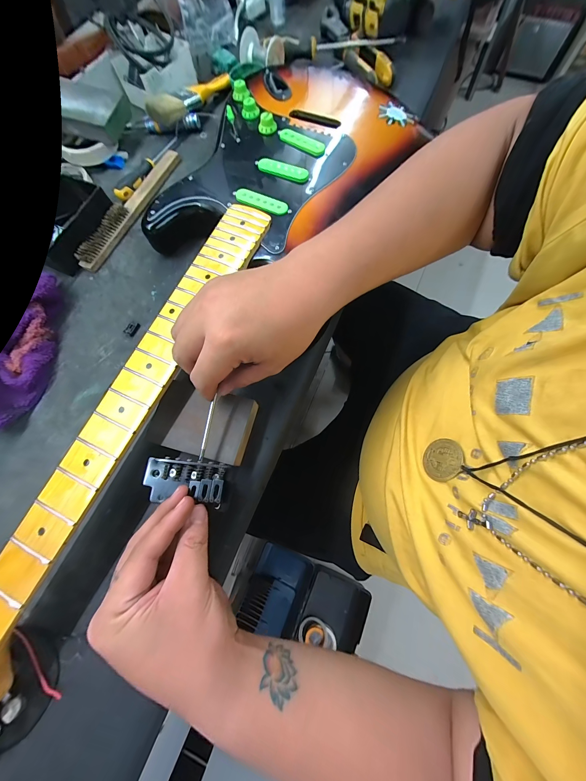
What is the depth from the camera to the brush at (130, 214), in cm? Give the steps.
Edge pixels: (172, 150), (81, 268)
Physical size parallel to the image plane ~ 22.0 cm
Size in the image = sqrt((172 - 81)**2 + (268 - 150)**2) = 149 px
Focal length ~ 260 px
Distance = focal length * physical size / size in the image = 260 * 22.0 / 149 = 38.4 cm
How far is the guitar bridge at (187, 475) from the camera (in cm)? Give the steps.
Edge pixels: (143, 478), (224, 485)
Physical size parallel to the image plane ~ 7.5 cm
Size in the image = sqrt((224 - 143)**2 + (485 - 478)**2) = 81 px
Distance = focal length * physical size / size in the image = 260 * 7.5 / 81 = 24.1 cm
